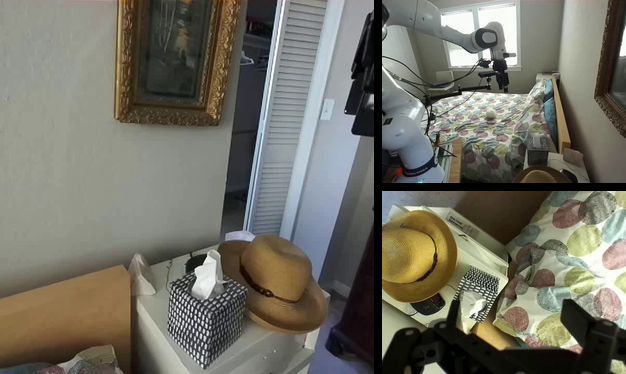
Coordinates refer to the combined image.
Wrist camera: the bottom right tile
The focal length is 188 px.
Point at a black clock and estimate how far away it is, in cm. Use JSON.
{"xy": [431, 305], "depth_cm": 69.0}
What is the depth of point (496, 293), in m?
0.55
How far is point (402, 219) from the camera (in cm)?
59.1
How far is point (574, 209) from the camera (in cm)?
84.0
